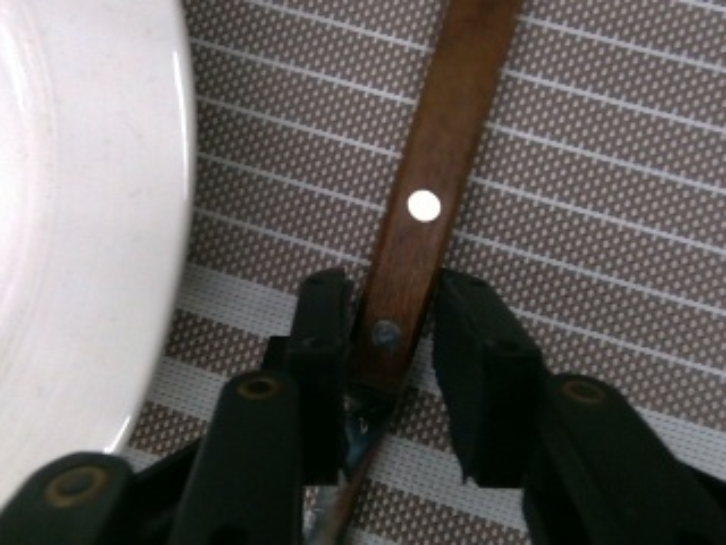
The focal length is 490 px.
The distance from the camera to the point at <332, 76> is 114 millimeters.
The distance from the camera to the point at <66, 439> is 80 millimeters.
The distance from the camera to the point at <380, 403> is 89 millimeters.
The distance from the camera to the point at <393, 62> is 113 millimeters.
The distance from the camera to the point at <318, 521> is 93 millimeters.
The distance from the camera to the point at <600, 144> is 111 millimeters.
